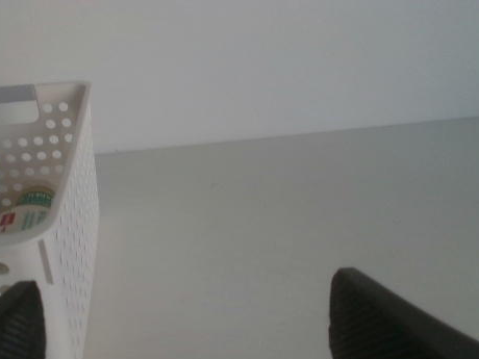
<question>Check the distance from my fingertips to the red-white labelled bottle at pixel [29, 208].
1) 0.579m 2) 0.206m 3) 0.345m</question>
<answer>3)</answer>
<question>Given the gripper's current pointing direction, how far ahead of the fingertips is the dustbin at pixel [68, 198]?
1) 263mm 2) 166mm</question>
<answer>2)</answer>
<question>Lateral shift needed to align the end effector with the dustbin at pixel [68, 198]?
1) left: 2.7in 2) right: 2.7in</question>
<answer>1)</answer>
